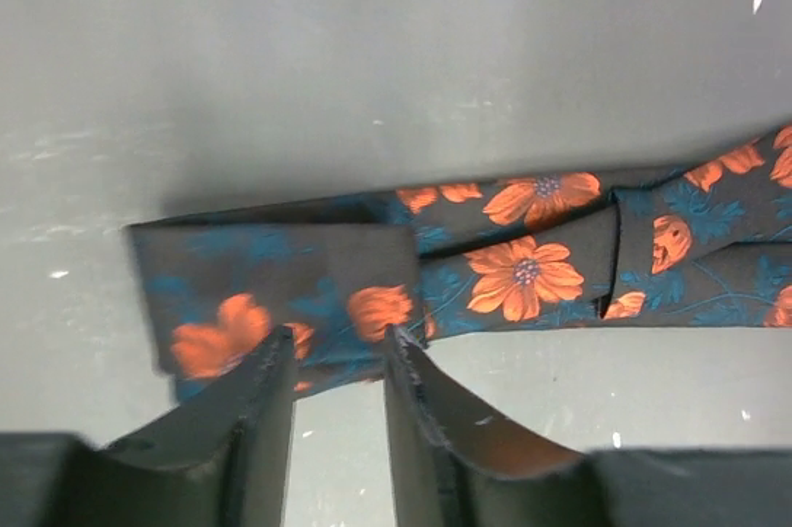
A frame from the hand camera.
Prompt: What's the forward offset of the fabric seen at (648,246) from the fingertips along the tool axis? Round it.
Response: Approx. 6 cm.

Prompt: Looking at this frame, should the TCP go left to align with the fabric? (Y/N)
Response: N.

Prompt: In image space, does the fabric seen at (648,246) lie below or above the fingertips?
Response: Above.

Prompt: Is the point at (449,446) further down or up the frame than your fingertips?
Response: Down.

